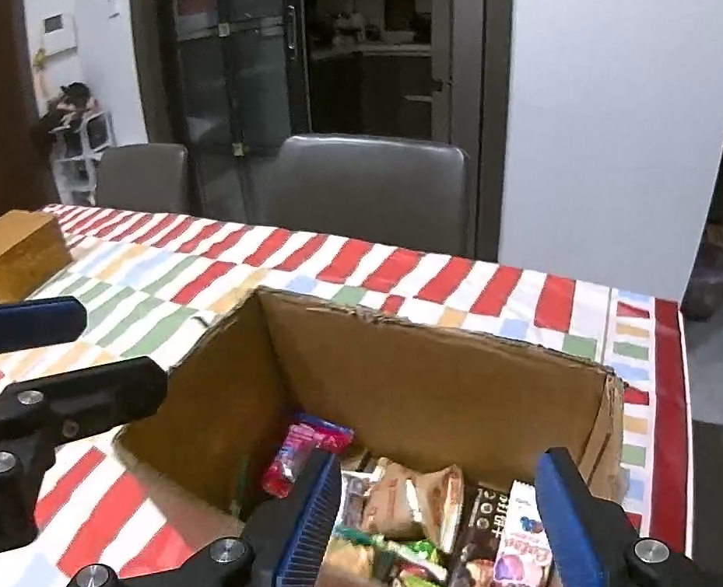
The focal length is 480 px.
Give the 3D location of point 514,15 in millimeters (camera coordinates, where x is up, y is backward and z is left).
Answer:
(725, -1043, -359)

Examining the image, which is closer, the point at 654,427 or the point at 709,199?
the point at 654,427

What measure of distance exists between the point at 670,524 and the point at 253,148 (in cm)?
189.5

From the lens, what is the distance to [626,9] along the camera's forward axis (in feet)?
2.917

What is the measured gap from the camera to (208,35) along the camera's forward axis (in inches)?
65.30

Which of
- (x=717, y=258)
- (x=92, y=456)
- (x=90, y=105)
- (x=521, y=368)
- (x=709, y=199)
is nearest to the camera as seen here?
(x=521, y=368)

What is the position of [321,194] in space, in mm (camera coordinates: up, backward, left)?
(170, -816, 72)

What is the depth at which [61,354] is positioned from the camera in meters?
0.534

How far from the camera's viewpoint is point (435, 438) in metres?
0.313

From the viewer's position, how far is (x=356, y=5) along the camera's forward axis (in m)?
3.440

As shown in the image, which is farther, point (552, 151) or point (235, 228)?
point (552, 151)

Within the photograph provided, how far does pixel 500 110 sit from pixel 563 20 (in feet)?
1.033

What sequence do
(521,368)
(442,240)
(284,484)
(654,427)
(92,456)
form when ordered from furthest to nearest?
(442,240) > (92,456) > (654,427) > (284,484) > (521,368)

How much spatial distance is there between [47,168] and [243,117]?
1.149m

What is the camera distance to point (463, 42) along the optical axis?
4.273 feet

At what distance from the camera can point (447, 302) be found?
547mm

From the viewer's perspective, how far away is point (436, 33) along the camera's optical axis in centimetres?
141.3

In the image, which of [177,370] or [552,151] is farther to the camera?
[552,151]

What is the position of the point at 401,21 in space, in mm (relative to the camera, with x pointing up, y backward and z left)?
(2153, -3352, -233)

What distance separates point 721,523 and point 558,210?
98.4 centimetres

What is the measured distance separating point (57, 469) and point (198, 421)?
24.4 cm

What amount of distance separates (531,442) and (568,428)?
3.0 cm

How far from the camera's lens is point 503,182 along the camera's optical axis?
1.313 meters
